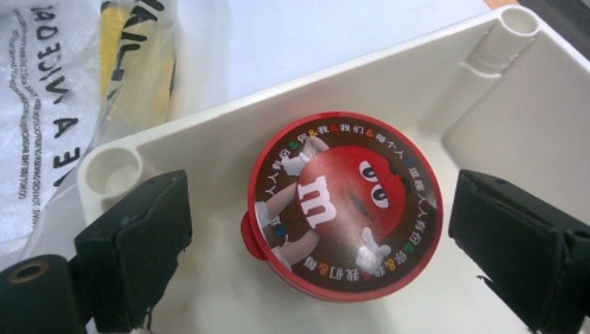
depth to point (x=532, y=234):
6.4 cm
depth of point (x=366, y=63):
11.5 cm
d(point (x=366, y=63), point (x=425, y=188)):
5.2 cm
